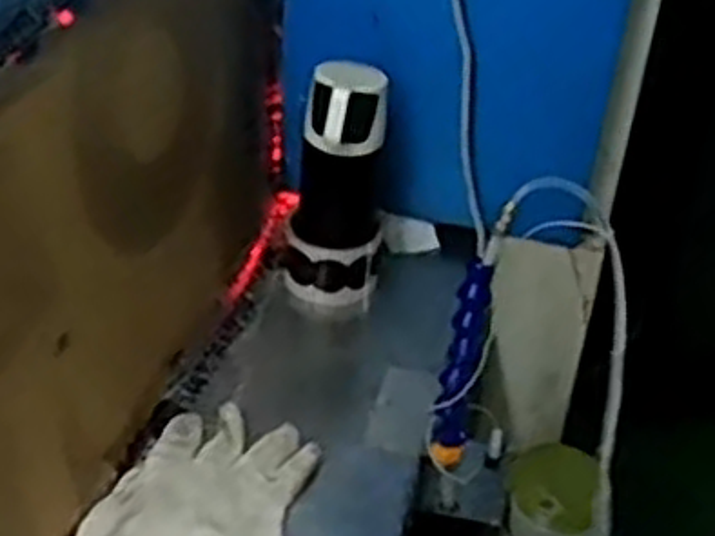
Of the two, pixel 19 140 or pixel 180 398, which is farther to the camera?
pixel 180 398

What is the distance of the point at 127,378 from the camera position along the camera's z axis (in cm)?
77.9

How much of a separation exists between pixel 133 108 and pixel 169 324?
174 mm

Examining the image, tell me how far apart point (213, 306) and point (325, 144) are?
0.17 meters

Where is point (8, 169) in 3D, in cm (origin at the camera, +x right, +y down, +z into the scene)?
(-18.1, -5.1, 59.0)

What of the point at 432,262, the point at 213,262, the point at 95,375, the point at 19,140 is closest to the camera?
the point at 19,140

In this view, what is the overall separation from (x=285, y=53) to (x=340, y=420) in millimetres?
323

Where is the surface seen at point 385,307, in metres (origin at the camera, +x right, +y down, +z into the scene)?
(0.026, 0.036, 1.003)

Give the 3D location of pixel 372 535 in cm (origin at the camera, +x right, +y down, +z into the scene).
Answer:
(1.1, 17.9, 74.8)

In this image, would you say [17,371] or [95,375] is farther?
[95,375]

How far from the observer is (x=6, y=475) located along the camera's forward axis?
2.070 feet

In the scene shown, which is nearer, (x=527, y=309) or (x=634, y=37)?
(x=634, y=37)

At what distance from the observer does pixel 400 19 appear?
35.60 inches

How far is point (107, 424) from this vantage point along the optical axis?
76.1 centimetres

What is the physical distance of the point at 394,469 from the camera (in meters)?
0.80

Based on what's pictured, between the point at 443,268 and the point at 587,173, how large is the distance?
15.5cm

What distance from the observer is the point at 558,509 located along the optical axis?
0.80 metres

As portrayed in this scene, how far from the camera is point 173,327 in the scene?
83.6cm

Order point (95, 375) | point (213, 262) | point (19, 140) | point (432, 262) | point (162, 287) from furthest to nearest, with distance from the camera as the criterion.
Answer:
point (432, 262), point (213, 262), point (162, 287), point (95, 375), point (19, 140)

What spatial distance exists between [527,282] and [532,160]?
0.385ft

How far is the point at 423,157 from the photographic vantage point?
967mm

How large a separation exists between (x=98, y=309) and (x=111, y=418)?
0.286 ft

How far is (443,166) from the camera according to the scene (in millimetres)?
963
